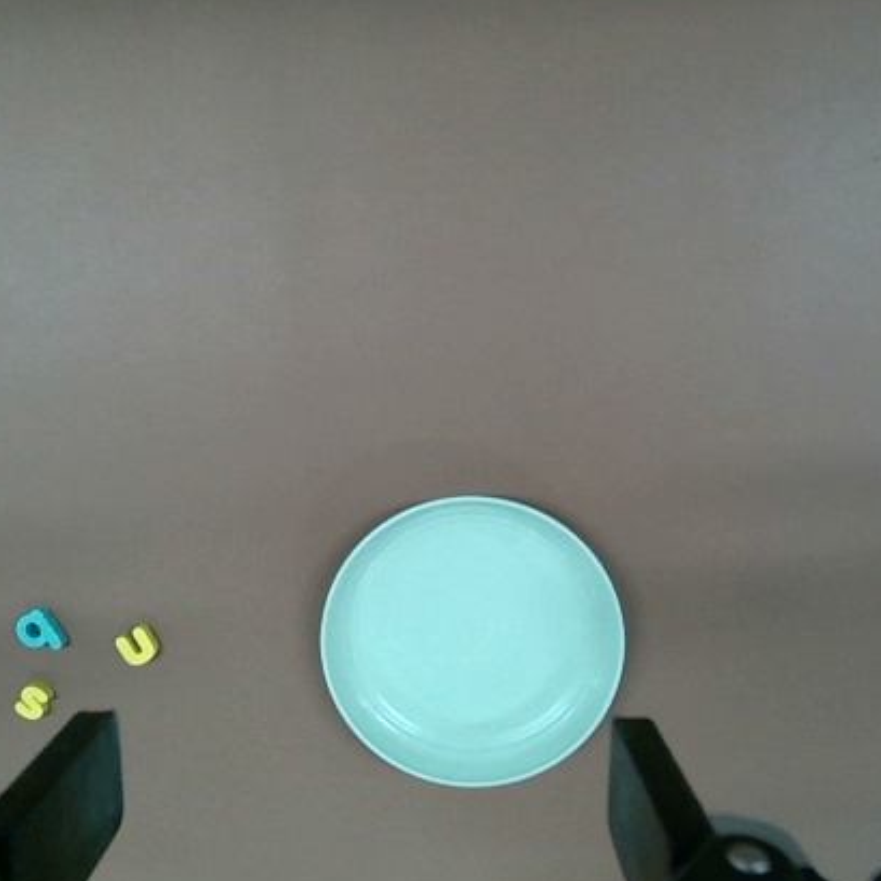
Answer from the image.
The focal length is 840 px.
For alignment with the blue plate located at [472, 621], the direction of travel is right.
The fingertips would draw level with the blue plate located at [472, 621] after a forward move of 388 mm.
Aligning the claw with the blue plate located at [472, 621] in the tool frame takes 45 mm right and 114 mm down.
